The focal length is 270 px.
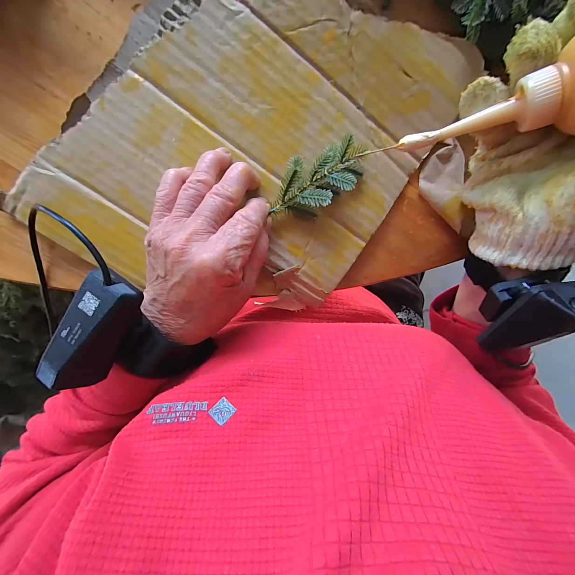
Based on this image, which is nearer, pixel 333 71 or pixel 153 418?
pixel 153 418

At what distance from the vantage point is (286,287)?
0.733 feet

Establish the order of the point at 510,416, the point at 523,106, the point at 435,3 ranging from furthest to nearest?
the point at 435,3 > the point at 510,416 > the point at 523,106

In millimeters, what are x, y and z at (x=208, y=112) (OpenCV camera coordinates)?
(-58, -129, 196)

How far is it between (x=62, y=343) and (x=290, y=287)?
0.497ft

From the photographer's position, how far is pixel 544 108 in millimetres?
147

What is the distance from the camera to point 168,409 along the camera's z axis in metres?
0.157

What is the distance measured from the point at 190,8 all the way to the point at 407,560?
0.333 m

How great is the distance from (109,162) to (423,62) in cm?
24.2

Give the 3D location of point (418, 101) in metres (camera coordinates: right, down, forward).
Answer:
(0.101, -0.143, 0.205)

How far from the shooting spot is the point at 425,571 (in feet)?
0.346

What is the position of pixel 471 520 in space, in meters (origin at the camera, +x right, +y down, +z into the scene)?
(0.090, 0.114, 0.130)

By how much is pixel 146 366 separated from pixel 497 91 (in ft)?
0.947

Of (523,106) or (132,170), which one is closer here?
(523,106)

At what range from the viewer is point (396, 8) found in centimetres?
20.3

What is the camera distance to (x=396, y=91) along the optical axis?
0.664ft

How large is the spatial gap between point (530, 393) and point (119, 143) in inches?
15.90

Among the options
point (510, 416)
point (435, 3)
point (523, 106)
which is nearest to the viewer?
point (523, 106)

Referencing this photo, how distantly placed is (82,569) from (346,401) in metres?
0.141

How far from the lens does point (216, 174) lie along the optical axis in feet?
0.591

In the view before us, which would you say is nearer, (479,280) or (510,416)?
(510,416)

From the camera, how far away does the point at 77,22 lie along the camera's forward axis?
18.5 centimetres

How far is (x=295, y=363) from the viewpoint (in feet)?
0.609
